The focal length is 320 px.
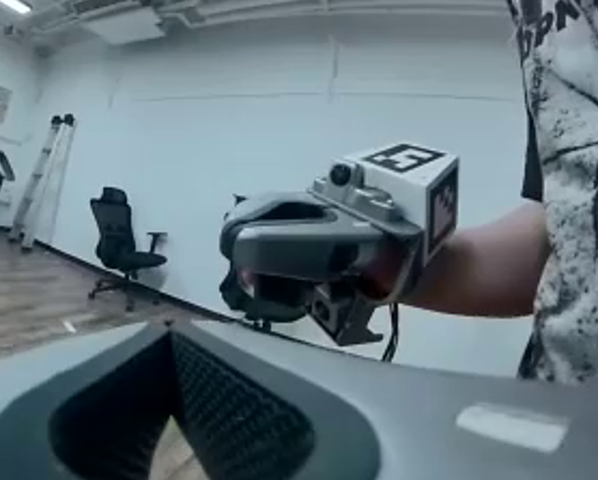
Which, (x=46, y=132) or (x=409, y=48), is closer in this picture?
(x=409, y=48)

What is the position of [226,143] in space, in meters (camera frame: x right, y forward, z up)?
(-0.664, 3.047, 0.938)

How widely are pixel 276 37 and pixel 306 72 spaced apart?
1.743 feet

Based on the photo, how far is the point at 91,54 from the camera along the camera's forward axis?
11.354 ft

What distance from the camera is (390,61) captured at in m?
2.714

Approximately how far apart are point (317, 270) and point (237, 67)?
337.6 cm

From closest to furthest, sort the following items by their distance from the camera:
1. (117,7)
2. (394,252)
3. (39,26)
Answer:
(394,252) < (117,7) < (39,26)

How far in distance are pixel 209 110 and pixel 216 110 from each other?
7.8 cm

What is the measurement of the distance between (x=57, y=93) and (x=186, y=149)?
9.110 feet

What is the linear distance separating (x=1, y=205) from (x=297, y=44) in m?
4.906

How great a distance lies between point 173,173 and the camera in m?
3.173

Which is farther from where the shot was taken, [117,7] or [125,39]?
[125,39]

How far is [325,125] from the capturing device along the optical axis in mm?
2852

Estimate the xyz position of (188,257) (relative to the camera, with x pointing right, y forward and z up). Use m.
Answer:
(-1.068, 3.152, -0.199)

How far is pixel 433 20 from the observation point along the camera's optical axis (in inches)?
103.13

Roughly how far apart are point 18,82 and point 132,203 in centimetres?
313.1

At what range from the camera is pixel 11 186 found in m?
3.699

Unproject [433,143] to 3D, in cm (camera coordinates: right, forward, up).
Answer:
(111.2, 267.5, 72.0)

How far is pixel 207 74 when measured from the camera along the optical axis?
10.122 feet

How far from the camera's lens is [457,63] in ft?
8.532

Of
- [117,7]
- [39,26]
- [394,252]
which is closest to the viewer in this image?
[394,252]

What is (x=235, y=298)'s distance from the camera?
2392 mm

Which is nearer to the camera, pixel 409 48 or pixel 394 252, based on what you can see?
pixel 394 252
